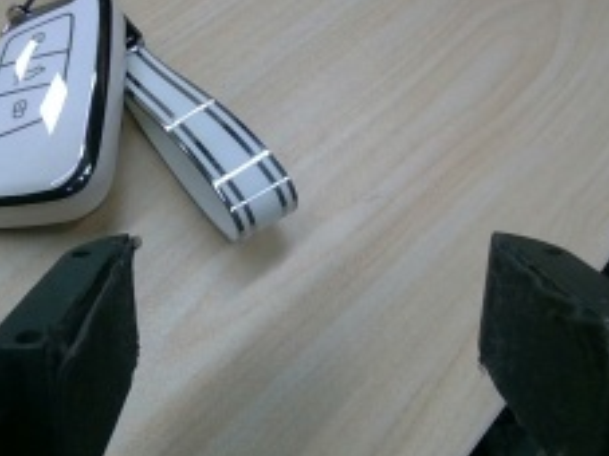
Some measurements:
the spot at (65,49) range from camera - 14.5 cm
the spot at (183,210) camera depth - 15.4 cm
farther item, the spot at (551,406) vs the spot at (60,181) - The spot at (60,181)
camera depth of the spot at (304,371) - 13.8 cm
